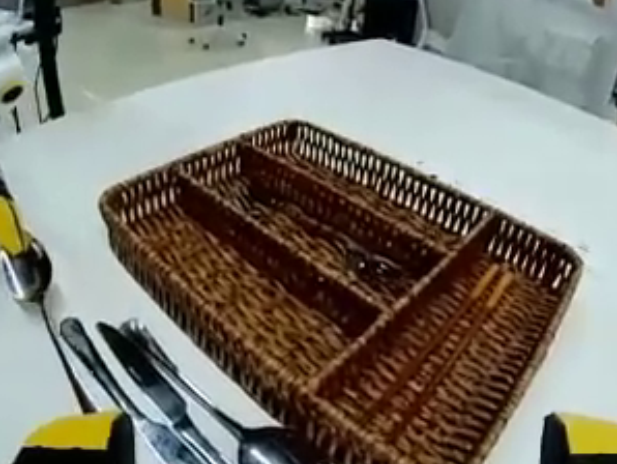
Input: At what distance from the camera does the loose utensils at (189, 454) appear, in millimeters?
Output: 237 millimeters.
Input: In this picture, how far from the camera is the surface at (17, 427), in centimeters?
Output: 22.8 centimeters.
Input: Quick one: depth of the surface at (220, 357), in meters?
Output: 0.285 meters.
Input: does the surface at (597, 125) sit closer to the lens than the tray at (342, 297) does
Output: No.
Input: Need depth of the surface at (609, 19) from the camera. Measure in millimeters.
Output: 782 millimeters.
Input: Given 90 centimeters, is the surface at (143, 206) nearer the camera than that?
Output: Yes.
